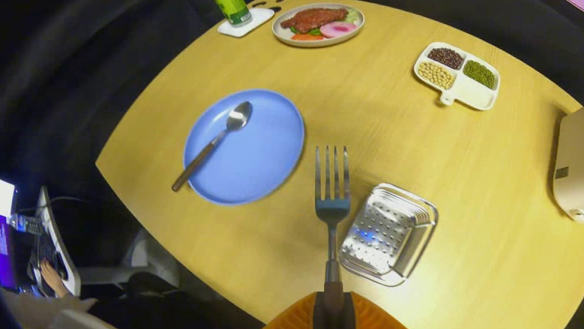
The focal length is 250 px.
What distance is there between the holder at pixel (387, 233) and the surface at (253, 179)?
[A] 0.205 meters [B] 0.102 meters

[A]

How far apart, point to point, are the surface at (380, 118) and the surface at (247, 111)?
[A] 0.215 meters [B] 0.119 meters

[A]

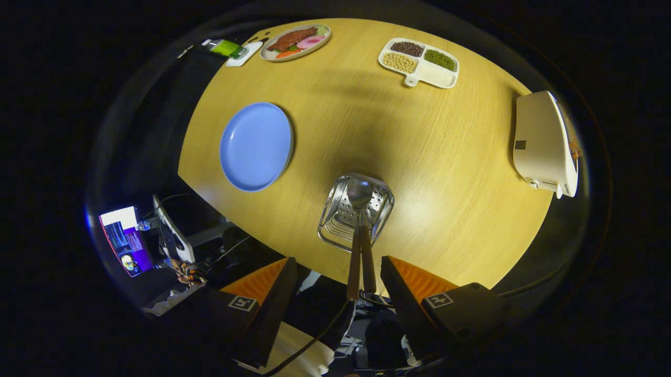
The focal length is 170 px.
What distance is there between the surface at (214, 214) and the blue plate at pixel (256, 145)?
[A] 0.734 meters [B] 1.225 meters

[B]

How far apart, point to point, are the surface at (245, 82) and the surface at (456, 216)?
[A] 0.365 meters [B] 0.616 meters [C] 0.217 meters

[B]

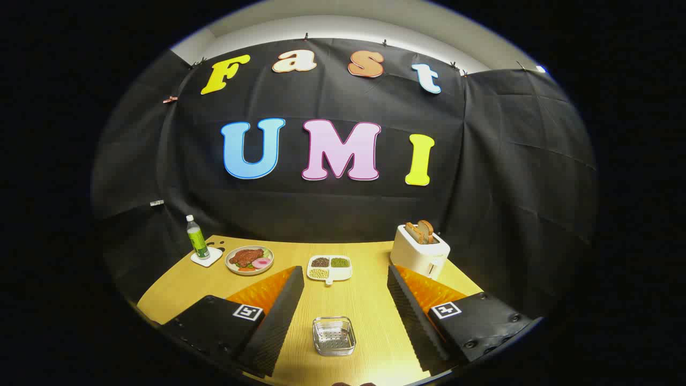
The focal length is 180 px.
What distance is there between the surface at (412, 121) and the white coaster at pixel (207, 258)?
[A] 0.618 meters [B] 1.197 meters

[B]

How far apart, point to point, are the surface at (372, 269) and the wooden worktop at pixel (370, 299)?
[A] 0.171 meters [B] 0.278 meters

[A]

